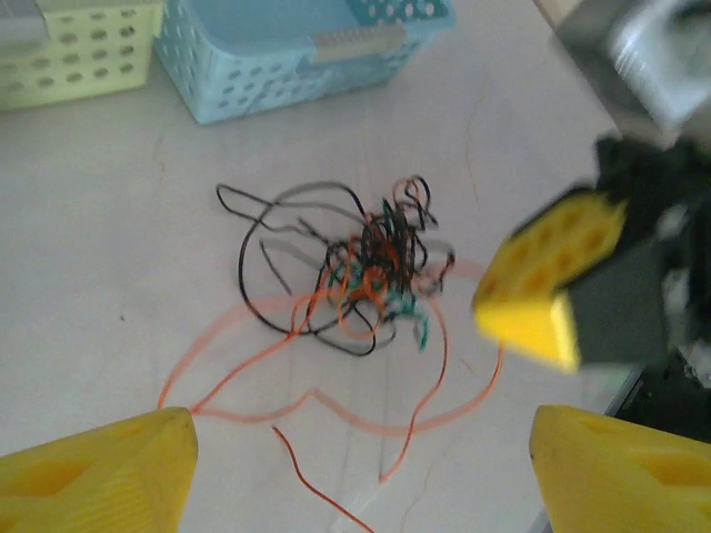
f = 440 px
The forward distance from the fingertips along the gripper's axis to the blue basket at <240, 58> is 19 centimetres.
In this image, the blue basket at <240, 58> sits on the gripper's left.
